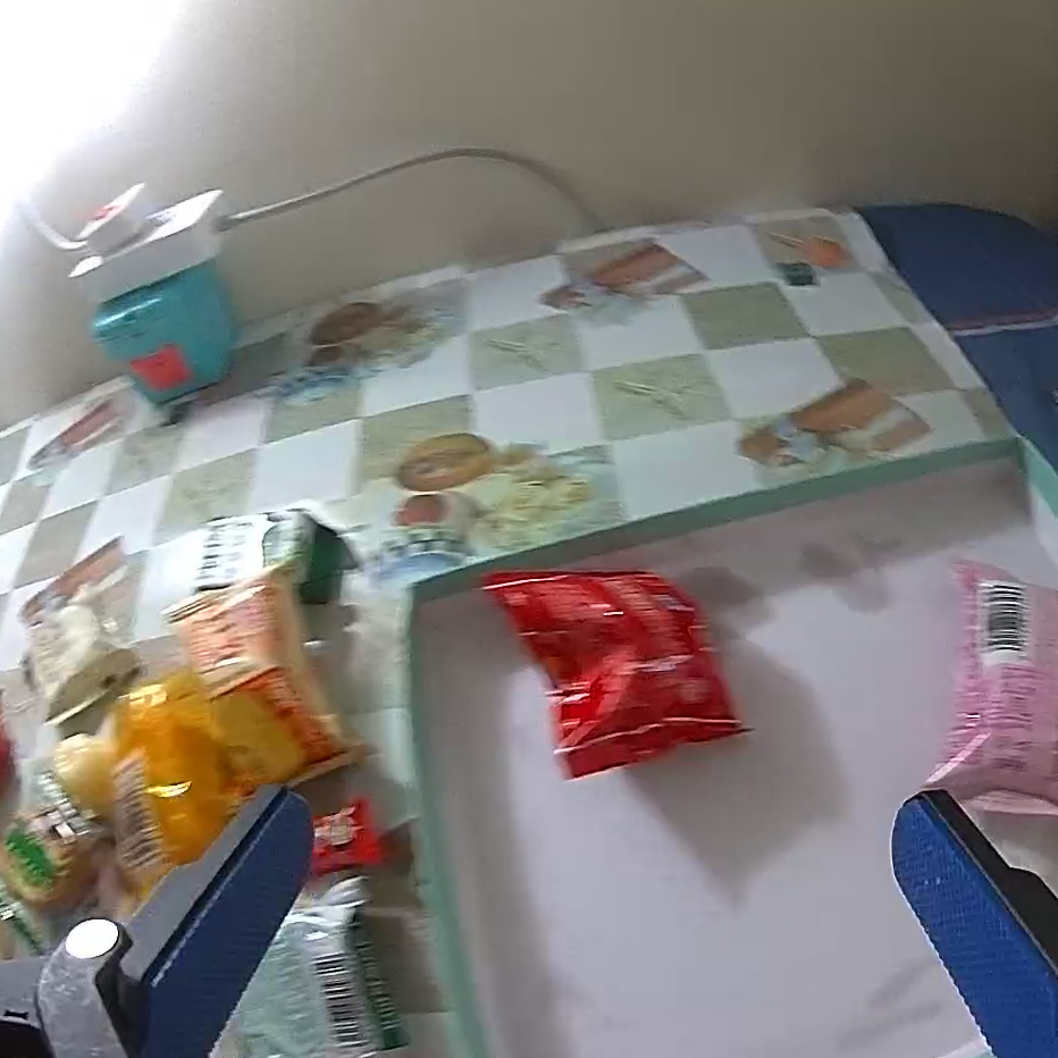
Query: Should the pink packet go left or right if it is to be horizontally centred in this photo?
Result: left
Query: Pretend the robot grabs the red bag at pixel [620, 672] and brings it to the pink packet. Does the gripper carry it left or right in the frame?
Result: right
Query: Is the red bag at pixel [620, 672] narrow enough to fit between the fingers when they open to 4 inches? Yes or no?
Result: yes
